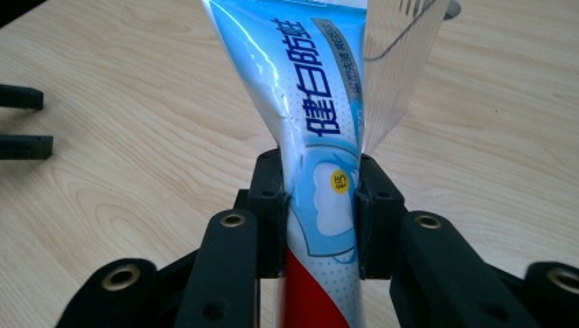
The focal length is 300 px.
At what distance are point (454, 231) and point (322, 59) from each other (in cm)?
6.0

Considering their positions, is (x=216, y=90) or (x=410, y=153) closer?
(x=410, y=153)

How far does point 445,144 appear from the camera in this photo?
0.779 ft

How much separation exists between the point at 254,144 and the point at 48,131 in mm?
227

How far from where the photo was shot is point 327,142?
0.282ft

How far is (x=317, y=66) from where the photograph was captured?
0.090 m

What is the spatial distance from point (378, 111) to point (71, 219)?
0.260 m

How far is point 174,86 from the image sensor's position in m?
0.319

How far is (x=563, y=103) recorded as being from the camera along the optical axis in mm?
245

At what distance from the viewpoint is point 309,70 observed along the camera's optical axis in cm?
9.0

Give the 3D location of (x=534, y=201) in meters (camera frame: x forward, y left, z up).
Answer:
(0.204, -0.171, -0.026)

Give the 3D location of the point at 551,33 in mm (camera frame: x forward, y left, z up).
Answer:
(290, -258, 129)

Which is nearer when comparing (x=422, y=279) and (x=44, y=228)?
(x=422, y=279)

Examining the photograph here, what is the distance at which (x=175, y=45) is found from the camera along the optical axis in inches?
14.14

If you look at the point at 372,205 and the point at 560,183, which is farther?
the point at 560,183

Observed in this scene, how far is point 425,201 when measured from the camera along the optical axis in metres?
0.214

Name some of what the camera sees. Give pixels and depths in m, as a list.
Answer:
- toothpaste tube (310, 123): 0.086 m

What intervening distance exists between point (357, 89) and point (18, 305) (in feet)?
0.911
